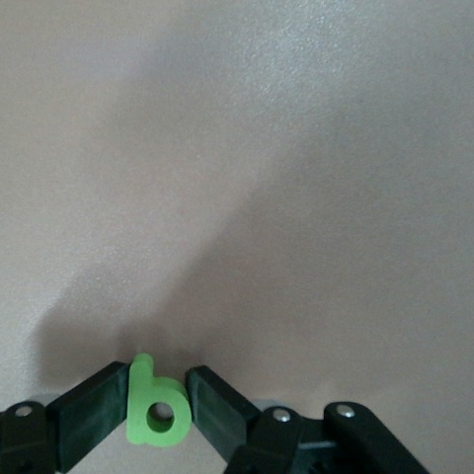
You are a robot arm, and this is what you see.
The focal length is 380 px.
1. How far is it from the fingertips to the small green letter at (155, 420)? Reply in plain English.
Straight-line range from the fingertips to the small green letter at (155, 420): 0.7 in.
